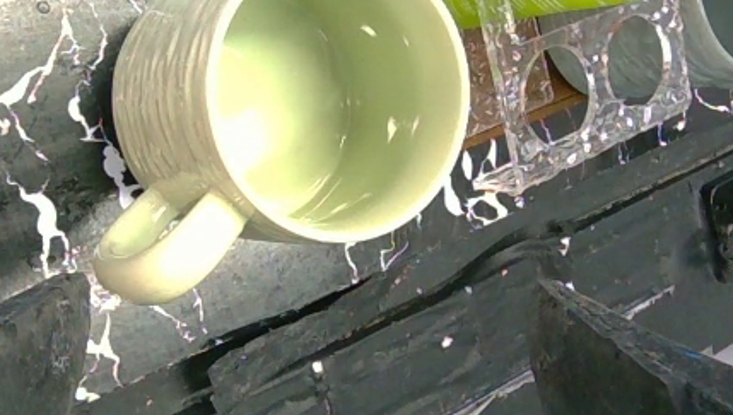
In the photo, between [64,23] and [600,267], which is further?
[600,267]

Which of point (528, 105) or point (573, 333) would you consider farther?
point (528, 105)

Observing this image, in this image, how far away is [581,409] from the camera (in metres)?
0.123

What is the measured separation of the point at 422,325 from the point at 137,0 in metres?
0.213

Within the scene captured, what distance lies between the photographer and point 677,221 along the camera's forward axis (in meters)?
0.495

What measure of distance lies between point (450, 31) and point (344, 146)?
7.8 cm

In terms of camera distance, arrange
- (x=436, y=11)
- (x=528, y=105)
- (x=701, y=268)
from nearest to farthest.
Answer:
(x=436, y=11) → (x=528, y=105) → (x=701, y=268)

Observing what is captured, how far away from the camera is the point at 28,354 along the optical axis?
0.115 meters

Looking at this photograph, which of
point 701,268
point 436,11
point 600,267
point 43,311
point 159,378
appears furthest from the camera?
point 701,268

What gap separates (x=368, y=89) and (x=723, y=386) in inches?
8.11

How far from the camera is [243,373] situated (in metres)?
0.331

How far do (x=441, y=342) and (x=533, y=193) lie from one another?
99mm

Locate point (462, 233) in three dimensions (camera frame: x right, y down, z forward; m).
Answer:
(0.050, 0.014, 0.398)

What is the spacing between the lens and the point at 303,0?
27.2 centimetres

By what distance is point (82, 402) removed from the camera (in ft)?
0.976

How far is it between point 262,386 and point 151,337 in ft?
0.200

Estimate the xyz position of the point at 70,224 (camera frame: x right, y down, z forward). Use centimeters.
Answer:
(-11.9, 0.7, 28.9)

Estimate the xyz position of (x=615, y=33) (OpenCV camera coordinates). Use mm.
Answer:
(97, -68, 294)

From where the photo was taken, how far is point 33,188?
280 mm

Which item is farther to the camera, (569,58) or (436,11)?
(569,58)

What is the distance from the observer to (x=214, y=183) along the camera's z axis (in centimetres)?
21.1

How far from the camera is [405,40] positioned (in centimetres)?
25.4

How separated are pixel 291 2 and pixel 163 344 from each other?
0.501 feet
